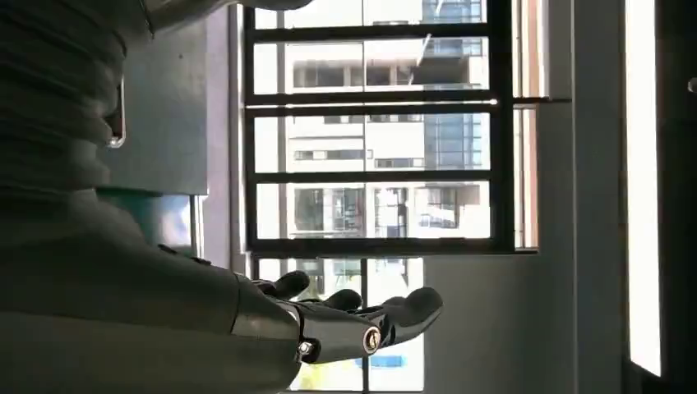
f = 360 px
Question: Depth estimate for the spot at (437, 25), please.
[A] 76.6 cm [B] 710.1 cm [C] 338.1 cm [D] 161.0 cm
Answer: [C] 338.1 cm

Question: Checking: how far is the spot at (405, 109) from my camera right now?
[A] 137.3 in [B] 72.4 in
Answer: [A] 137.3 in

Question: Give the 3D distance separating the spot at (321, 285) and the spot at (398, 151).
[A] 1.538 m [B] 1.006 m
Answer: [A] 1.538 m

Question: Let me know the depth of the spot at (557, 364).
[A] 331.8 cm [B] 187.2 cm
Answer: [A] 331.8 cm

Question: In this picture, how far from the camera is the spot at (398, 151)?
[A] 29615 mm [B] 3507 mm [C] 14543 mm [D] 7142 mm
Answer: [B] 3507 mm

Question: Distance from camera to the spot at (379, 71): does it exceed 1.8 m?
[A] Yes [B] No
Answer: [A] Yes

